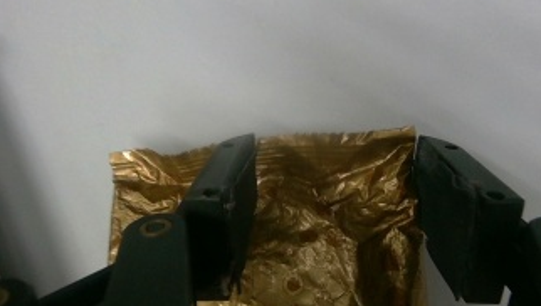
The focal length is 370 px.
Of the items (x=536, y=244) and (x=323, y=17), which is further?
(x=323, y=17)

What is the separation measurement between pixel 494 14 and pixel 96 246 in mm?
164

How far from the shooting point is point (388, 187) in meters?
0.088

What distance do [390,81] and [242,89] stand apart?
0.176ft

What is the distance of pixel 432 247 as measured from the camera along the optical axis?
0.275 ft

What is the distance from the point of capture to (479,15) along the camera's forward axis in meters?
0.125

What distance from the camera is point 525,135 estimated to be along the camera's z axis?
0.113m

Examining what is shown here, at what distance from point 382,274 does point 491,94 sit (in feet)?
0.241

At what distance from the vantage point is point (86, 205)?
0.138m

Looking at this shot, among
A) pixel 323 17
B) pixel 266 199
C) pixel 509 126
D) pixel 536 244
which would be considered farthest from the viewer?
pixel 323 17

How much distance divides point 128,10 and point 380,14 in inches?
4.03

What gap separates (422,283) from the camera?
0.086m

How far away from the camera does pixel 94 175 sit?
14.0 centimetres

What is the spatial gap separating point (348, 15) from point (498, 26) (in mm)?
53

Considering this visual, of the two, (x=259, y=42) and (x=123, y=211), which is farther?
(x=259, y=42)

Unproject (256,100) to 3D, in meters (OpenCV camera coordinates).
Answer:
(-0.005, -0.019, 0.134)

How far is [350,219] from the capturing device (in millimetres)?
98

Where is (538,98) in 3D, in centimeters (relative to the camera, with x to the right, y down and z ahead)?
(9.0, -1.8, 11.5)

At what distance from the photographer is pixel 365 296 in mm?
92

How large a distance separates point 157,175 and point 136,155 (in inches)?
0.77

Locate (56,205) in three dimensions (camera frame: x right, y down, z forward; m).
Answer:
(-0.078, 0.019, 0.140)

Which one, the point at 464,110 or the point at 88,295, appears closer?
the point at 88,295

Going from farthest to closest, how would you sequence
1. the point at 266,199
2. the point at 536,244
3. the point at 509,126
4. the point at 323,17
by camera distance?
the point at 323,17
the point at 509,126
the point at 266,199
the point at 536,244
